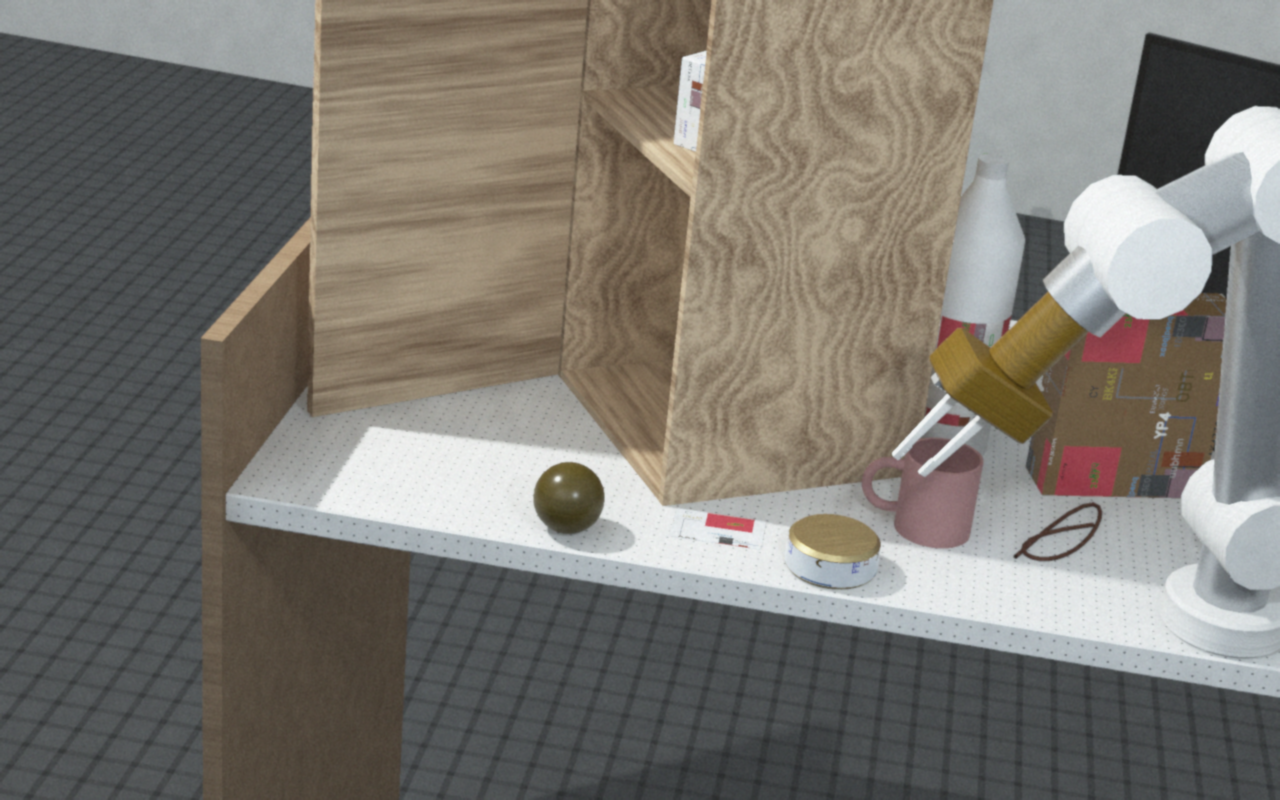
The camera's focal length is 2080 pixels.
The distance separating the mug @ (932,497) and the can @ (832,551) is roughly 0.13 m.
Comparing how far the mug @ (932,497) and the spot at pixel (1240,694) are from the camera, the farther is the spot at pixel (1240,694).
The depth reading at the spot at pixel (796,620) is 3.61 m.
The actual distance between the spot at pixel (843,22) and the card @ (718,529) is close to 0.48 m.
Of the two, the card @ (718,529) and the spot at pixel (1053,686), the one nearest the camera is the card @ (718,529).
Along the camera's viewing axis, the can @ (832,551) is 1.87 m out.
